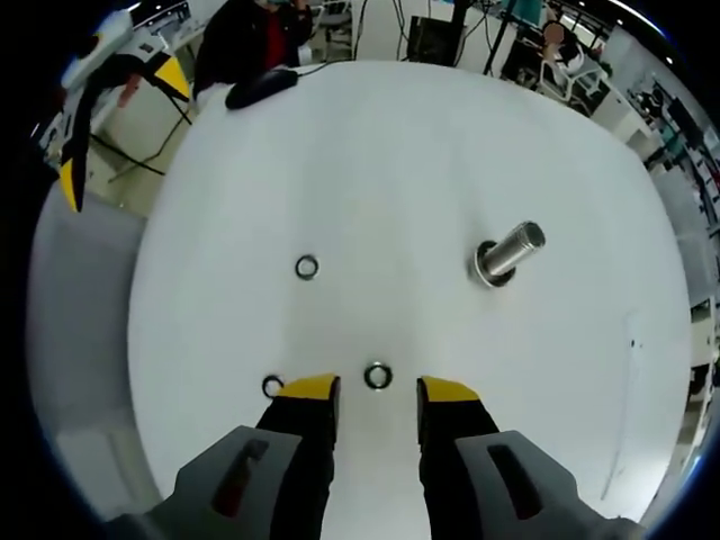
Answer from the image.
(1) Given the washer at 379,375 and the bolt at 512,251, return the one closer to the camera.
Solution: The bolt.
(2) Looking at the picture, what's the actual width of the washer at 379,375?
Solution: I'd say 1.9 centimetres.
